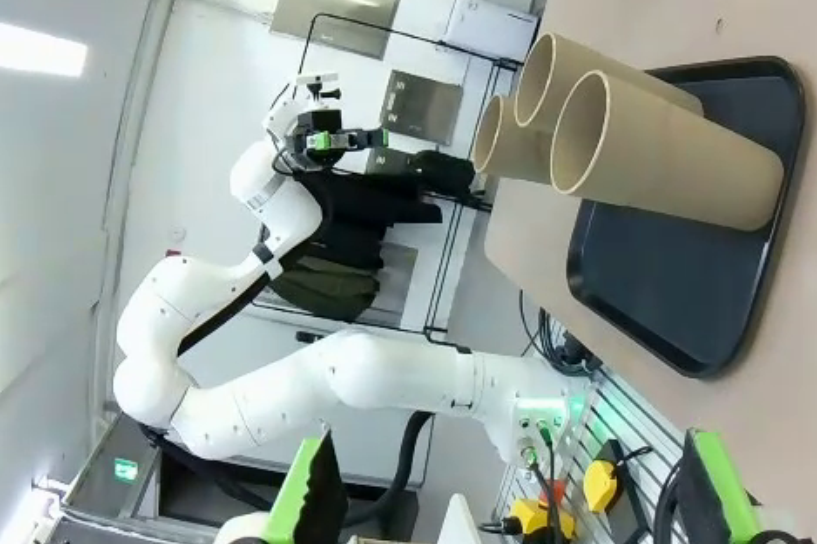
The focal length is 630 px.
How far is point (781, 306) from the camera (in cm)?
41.7
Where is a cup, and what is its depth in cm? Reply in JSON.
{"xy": [627, 147], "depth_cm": 38.2}
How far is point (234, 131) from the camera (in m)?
4.038
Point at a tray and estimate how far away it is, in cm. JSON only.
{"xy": [675, 281], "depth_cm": 55.4}
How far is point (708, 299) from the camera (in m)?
0.499
